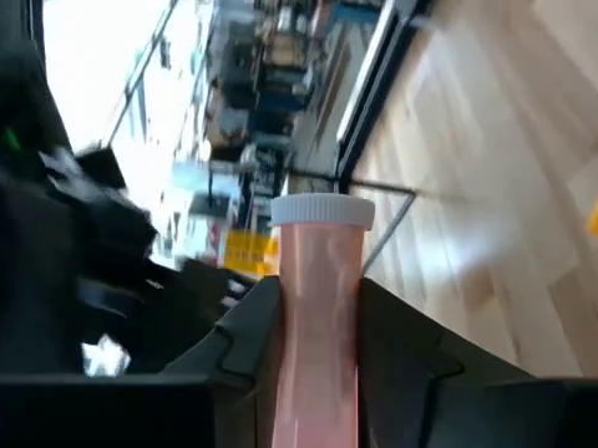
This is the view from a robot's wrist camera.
How long would a straight line from point (349,410) to the pink bottle located at (322,325) be (cm)? Leave out the unit.
Answer: 2.1
From the camera, how far is the pink bottle located at (322,325) (cm)? Leave out the unit.
Answer: 9.2
Find the distance between point (49,388) and the camera. Use cm. Leave out the unit.
Answer: 3.3
Give the depth of point (349,232) relative to the camera. Use cm. Leave out the unit.
Answer: 9.6
depth from camera for point (349,410)
Use cm. Leave out the unit.
Answer: 9.3
